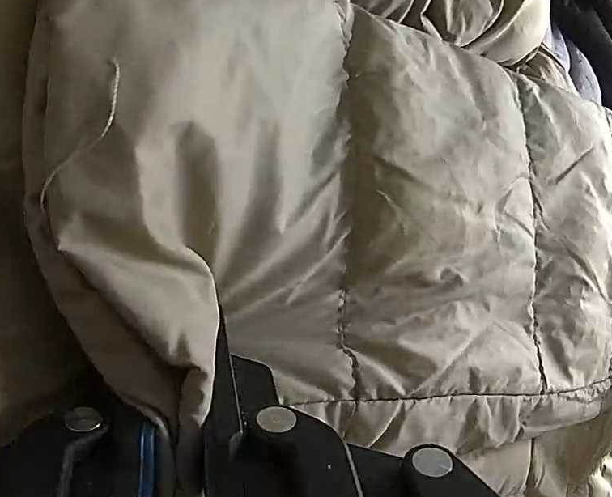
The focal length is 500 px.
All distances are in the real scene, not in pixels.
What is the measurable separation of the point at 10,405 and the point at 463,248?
0.449 ft

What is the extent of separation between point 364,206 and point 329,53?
1.83 inches

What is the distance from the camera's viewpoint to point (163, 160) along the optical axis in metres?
0.095

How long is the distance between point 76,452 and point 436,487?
5.9 centimetres

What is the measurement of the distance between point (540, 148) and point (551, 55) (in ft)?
0.415

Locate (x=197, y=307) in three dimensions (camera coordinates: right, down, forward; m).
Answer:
(-0.021, 0.012, 0.097)

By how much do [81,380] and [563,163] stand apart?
226 mm

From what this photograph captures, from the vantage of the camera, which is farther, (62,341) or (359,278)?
(359,278)

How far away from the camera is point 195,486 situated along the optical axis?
0.281ft

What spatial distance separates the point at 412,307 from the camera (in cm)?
14.7

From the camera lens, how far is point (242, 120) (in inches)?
4.35

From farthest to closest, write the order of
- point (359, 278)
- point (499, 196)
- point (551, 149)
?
point (551, 149)
point (499, 196)
point (359, 278)

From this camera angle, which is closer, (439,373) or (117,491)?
(117,491)

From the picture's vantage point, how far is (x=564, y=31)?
0.444m

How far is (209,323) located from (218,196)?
28 millimetres

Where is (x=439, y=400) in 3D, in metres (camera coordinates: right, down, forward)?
(0.044, 0.048, 0.152)

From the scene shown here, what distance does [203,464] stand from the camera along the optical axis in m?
0.086

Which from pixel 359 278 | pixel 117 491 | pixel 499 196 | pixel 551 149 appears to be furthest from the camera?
pixel 551 149

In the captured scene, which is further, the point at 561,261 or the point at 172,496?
the point at 561,261

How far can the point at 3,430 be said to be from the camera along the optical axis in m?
0.081

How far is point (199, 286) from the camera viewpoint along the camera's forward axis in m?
0.099

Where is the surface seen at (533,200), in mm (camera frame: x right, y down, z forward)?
(98, -17, 197)

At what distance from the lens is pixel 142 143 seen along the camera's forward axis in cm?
9.0
